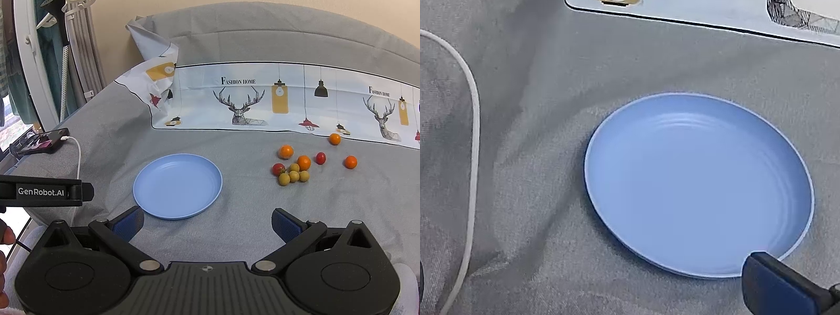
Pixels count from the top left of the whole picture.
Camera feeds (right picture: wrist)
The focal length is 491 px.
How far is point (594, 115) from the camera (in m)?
0.46
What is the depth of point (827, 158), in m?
0.44
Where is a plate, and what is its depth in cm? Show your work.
Position in the image: (699, 183)
Opposite edges: (586, 149), (811, 223)
Size in pixels = sqrt((811 - 586)^2 + (223 - 149)^2) = 237 px
True size: about 19.7 cm
Distance from the camera = focal length * true size / size in pixels = 491 * 19.7 / 237 = 40.8 cm
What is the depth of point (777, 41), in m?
0.57
